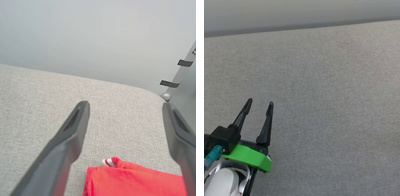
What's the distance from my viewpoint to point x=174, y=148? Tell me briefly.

8.4 cm from the camera.

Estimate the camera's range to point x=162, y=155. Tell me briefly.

32.6 cm or so.

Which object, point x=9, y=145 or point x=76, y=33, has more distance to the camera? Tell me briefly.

Point x=76, y=33 is deeper.

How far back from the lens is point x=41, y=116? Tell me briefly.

It's 32.5 cm away.

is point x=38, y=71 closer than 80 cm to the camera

yes

